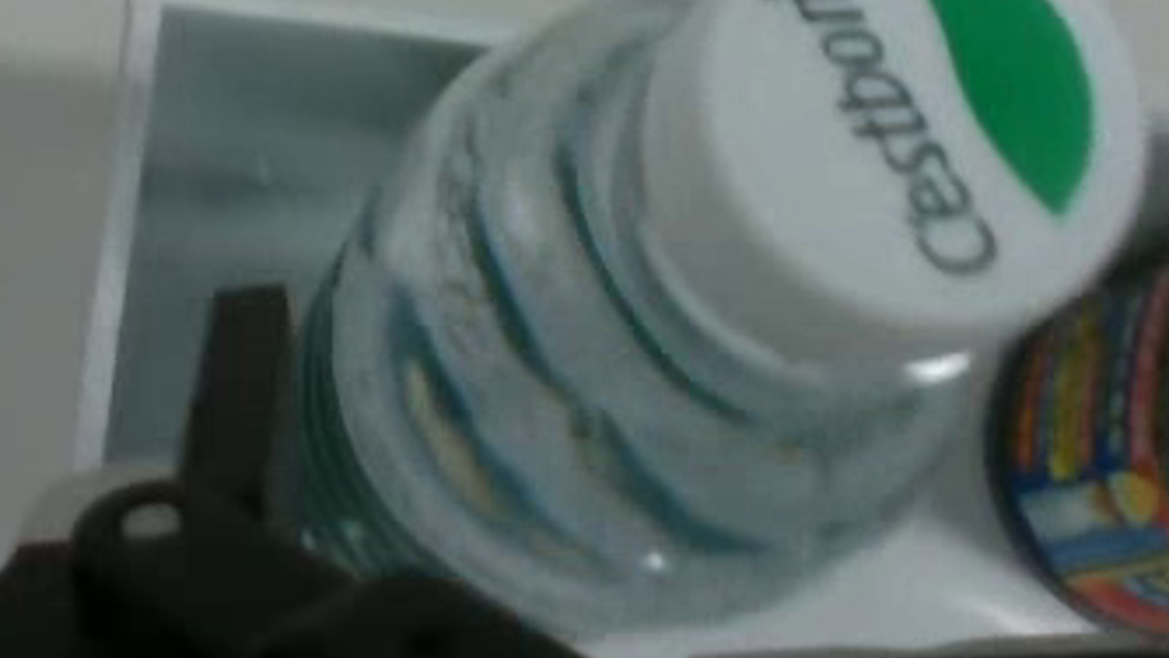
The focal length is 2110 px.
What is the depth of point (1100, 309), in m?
0.305
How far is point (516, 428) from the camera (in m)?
0.179
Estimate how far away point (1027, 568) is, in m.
0.323
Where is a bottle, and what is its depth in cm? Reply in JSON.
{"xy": [663, 302], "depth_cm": 15.4}
